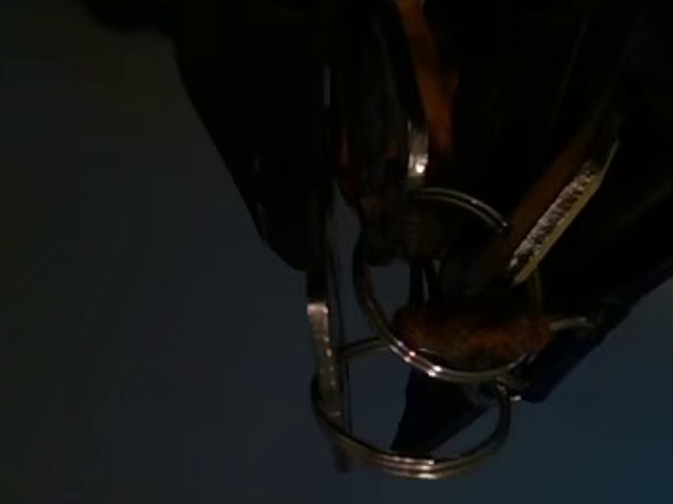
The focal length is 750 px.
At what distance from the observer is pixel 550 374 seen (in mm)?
93

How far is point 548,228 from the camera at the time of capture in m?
0.076

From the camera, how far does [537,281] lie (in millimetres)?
83

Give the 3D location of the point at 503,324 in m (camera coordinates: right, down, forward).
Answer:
(0.018, 0.008, 0.081)

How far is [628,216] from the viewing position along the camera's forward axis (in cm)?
7.8

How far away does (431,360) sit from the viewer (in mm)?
83

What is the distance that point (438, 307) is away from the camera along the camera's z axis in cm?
8.3

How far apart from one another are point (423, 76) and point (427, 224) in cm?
1.5

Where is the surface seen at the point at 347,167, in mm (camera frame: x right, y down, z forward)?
(1, -9, 84)

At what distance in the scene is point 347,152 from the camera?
8.3cm

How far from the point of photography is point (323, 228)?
0.086 m

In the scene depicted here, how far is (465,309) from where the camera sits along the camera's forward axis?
0.268 feet

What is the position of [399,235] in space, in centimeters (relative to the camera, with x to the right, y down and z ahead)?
(0.7, -0.1, 8.2)

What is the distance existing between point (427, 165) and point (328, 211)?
0.043 feet
